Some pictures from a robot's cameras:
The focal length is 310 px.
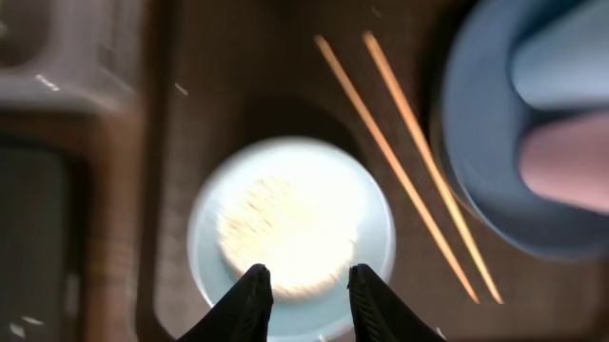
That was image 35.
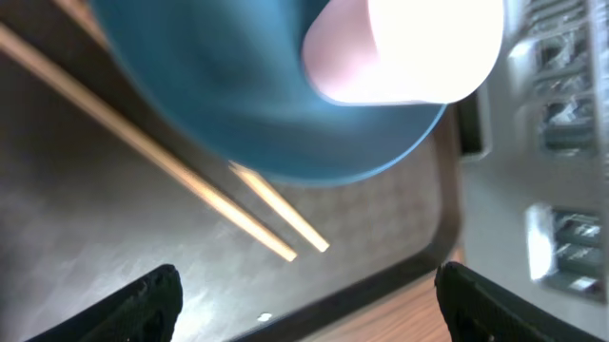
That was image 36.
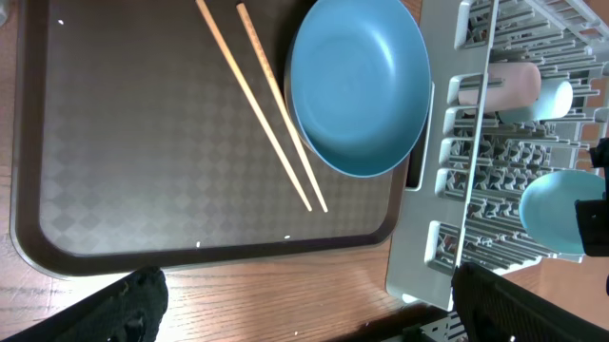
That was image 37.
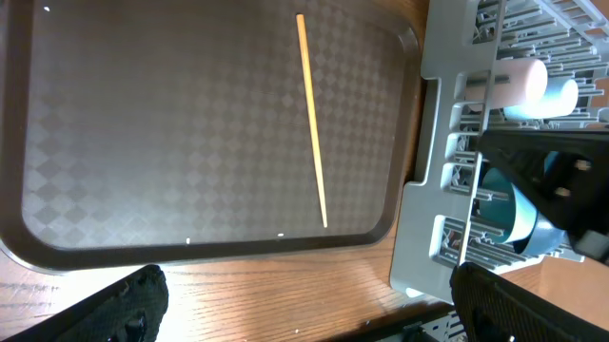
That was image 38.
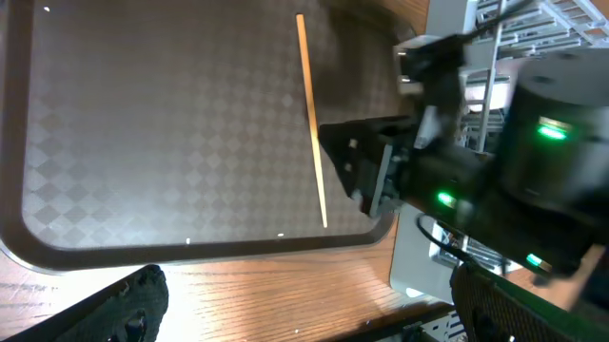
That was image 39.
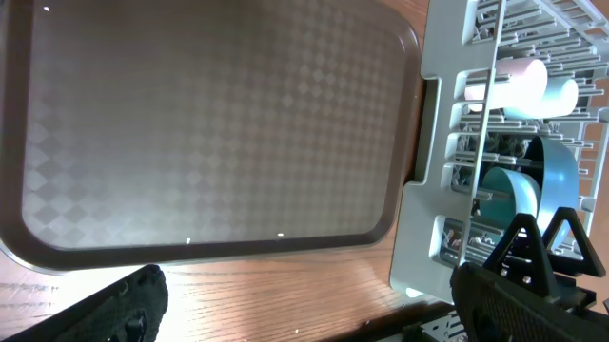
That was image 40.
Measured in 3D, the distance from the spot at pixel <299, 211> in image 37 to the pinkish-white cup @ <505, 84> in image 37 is 32 centimeters.
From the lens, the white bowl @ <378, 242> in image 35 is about 20 centimeters away.
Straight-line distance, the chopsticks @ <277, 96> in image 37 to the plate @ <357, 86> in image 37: 11 centimeters.
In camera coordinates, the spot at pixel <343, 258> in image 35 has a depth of 21 centimeters.
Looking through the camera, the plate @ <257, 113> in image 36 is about 18 centimeters away.
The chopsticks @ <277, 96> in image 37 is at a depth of 33 centimeters.
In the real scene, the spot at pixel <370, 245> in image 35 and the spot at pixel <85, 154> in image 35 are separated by 20 centimeters, point to point.
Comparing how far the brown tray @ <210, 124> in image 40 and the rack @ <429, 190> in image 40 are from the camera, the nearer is the brown tray.
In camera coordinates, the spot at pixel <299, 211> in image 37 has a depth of 36 centimeters.
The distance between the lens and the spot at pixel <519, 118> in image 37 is 50 centimeters.
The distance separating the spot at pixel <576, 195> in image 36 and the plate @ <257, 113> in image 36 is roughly 20 centimeters.
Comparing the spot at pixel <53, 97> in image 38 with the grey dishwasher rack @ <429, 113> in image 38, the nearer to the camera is the spot at pixel <53, 97> in image 38.
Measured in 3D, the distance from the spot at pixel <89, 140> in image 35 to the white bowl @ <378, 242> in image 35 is 20 centimeters.
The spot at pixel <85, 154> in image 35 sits 20 centimeters from the camera.
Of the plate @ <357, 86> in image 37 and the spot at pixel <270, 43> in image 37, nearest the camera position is the spot at pixel <270, 43> in image 37.
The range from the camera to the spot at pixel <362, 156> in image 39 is 24 centimeters.
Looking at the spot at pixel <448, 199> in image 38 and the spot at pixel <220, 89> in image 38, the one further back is the spot at pixel <448, 199> in image 38.
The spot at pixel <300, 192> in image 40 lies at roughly 36 centimeters from the camera.
